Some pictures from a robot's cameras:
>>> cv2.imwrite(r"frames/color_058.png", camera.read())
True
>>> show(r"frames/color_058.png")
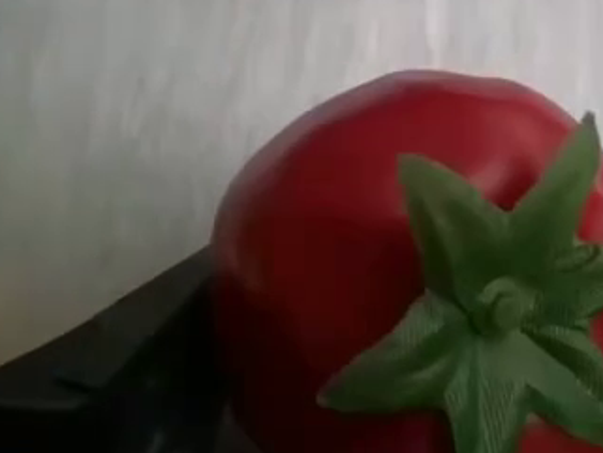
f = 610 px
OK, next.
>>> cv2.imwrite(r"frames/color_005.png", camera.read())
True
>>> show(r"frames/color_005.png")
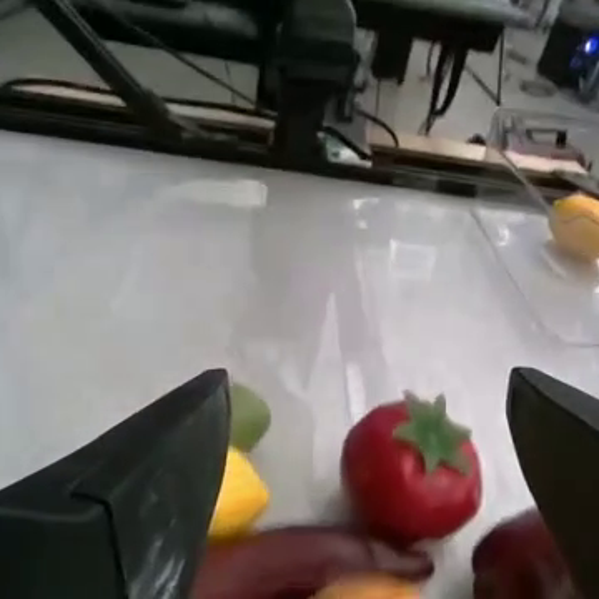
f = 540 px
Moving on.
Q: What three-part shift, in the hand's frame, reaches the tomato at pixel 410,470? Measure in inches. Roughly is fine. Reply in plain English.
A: 1 in to the right, 4 in down and 4 in forward to reach the tomato at pixel 410,470.
